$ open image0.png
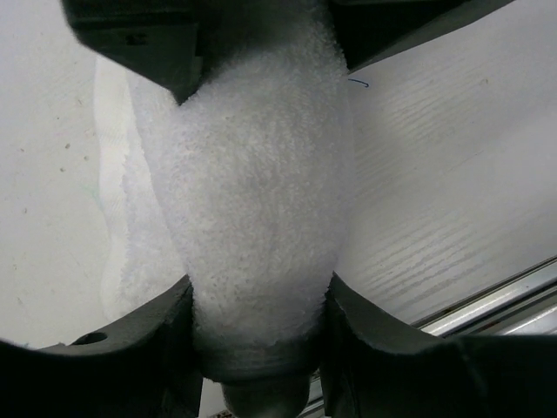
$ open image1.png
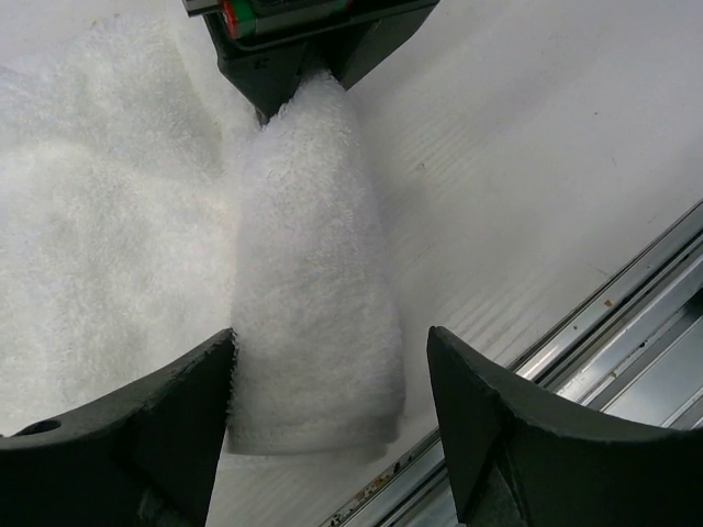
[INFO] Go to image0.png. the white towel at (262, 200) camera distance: 100 mm
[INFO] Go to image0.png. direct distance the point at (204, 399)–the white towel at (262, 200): 148 mm
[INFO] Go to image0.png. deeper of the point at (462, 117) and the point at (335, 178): the point at (462, 117)
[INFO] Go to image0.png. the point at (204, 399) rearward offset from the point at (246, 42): 91 mm
